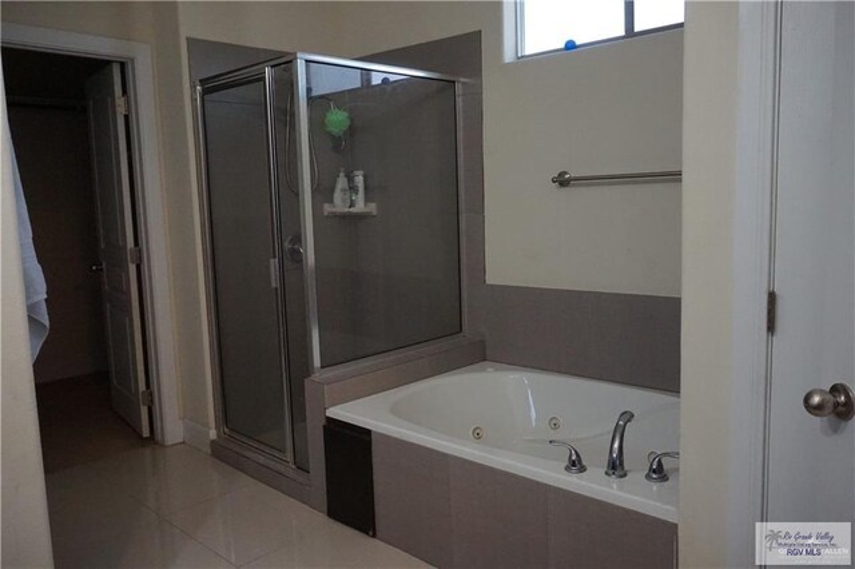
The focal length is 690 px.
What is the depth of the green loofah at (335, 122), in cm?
295.9
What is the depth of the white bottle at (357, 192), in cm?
310.7
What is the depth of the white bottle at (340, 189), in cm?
302.5
